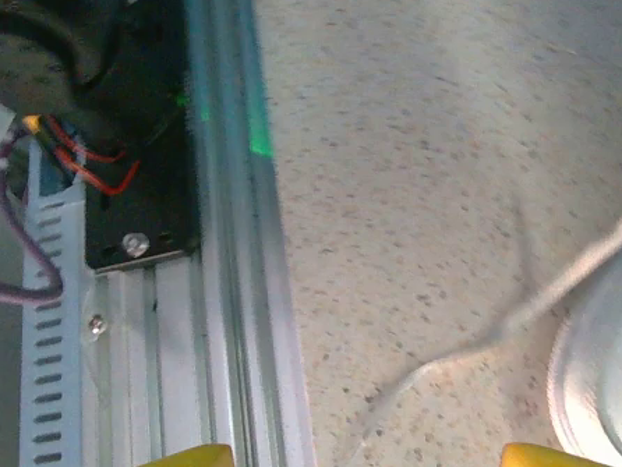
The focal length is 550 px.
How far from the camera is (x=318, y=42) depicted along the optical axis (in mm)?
346

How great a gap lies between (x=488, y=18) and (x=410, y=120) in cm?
7.8

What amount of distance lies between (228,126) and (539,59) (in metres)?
0.186

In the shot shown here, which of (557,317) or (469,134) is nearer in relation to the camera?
(557,317)

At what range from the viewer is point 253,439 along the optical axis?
0.278m

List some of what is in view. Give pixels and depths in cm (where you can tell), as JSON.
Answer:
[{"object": "aluminium rail", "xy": [253, 278], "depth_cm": 30.7}, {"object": "loose lace", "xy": [580, 264]}]

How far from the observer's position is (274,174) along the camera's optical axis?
325 millimetres

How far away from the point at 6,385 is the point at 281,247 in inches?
7.34

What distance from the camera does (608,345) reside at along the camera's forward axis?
0.646 feet

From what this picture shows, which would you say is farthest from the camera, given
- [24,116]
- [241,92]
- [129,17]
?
[129,17]

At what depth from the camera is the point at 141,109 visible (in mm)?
313

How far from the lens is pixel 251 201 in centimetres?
32.3

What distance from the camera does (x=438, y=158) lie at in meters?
0.299

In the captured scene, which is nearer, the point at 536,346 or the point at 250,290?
the point at 536,346

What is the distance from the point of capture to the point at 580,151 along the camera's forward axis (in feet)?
0.910

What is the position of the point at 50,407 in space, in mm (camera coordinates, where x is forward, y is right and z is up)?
(316, -148, -99)

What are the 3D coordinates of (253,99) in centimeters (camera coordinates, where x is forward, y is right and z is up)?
(34.6, -3.5, 8.2)
